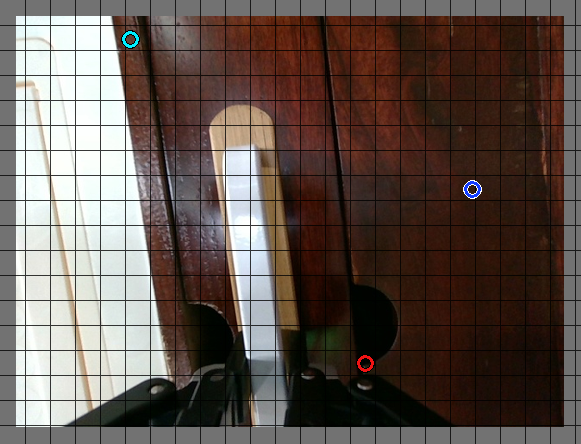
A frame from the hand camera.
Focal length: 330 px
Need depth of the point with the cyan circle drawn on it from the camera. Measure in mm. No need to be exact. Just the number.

147

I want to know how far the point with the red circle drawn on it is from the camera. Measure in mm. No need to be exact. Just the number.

162

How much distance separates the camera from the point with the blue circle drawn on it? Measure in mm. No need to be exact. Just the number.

155

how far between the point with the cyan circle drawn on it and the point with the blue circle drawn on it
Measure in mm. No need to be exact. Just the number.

170

